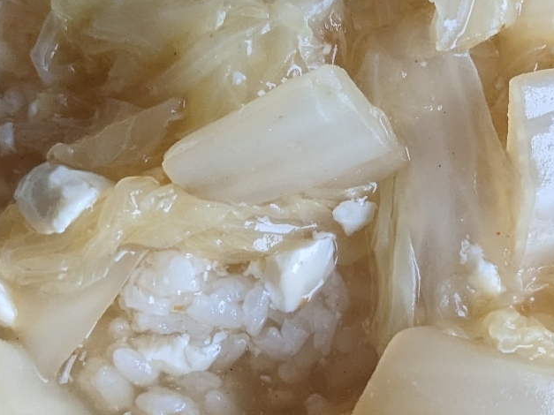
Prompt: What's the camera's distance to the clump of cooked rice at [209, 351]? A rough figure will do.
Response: 0.23 metres

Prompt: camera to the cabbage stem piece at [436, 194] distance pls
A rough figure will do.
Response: 0.22 metres

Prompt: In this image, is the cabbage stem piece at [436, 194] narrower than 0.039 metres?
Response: yes

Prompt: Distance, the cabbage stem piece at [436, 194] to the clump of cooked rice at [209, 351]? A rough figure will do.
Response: 0.04 metres

